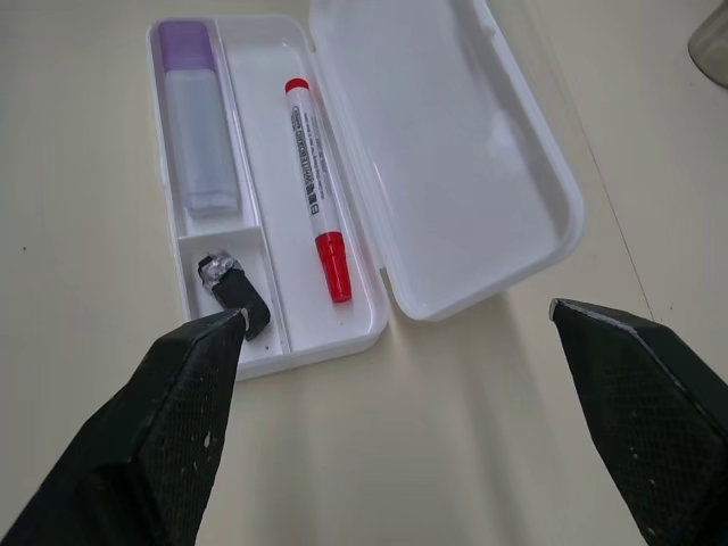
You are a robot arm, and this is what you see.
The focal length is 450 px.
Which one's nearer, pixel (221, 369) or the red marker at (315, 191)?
Pixel (221, 369).
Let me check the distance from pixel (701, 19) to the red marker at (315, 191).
Roughly 40.1 cm.
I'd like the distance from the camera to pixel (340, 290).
Roughly 20.4 cm.
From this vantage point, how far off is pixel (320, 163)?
Roughly 22.5 cm.
